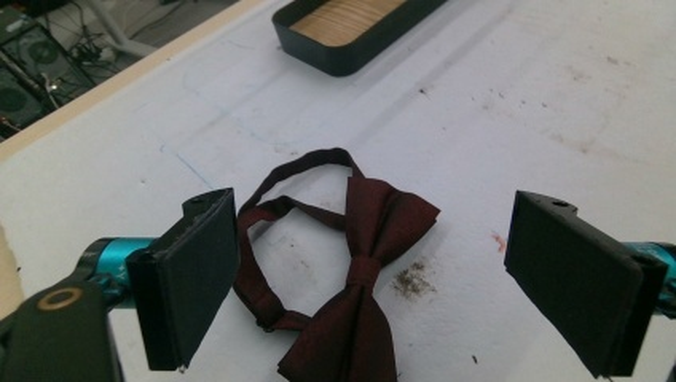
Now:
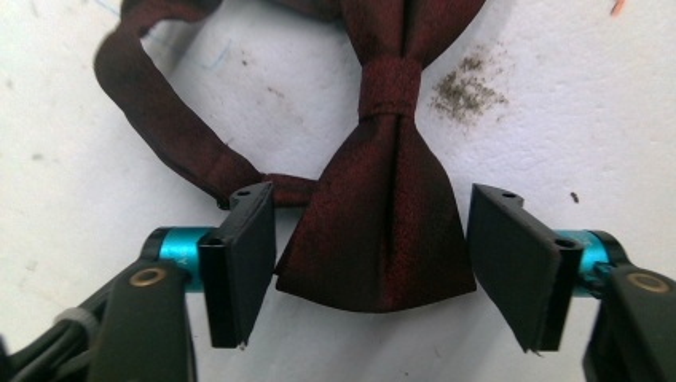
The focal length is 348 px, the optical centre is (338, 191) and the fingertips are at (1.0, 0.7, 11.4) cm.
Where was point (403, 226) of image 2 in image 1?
[358, 351]
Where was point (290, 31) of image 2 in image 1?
[320, 232]
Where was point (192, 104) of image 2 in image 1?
[259, 263]
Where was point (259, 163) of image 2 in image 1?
[286, 303]
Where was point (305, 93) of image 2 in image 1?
[321, 267]
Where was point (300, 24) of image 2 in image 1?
[326, 230]
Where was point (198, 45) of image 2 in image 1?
[269, 232]
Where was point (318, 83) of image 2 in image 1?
[329, 263]
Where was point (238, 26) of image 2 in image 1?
[292, 225]
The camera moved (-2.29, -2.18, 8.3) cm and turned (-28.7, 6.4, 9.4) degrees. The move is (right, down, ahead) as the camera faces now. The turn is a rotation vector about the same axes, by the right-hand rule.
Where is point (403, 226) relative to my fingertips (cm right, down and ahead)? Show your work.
Match in image 1: (358, 351)
Lens distortion: small
Corrected for the turn = (358, 351) rotated by (28.7, -6.4, -9.4) degrees = (328, 165)
Disparity in x = 328 − 403 = -75 px
Pixels from centre = 328 − 338 = -10 px
Depth = (focal length × move right − pixels from centre × move ahead) / disparity = (348 × (-2.29) − (-10) × 8.3) / (-75) = (-796.92 − (-83)) / (-75) = -713.92 / (-75) = 9.5 cm
Right of the camera = (x − centre x) × depth / focal length = (403 − 338) × 9.5 / 348 = 1.8 cm
Down from the camera = (y − centre y) × depth / focal length = (226 − 191) × 9.5 / 348 = 1.0 cm
Offset = (right, down, depth) − fingertips = (1.8, 1.0, 9.5) − (1.0, 0.7, 11.4) = (0.8, 0.3, -1.9) cm
Would the fingertips close on that exact spot? yes
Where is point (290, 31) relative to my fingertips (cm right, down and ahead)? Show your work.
Match in image 1: (320, 232)
Lens distortion: small, but the shift is too small to rely on once the turn is undone
Depth ≈ 12.2 cm
Right of the camera = (x − centre x) × depth / focal length = (290 − 338) × 12.2 / 348 = -1.7 cm
Down from the camera = (y − centre y) × depth / focal length = (31 − 191) × 12.2 / 348 = -5.6 cm
Offset = (right, down, depth) − fingertips = (-1.7, -5.6, 12.2) − (1.0, 0.7, 11.4) = (-2.7, -6.3, 0.8) cm
Would the fingertips close on that exact spot? no
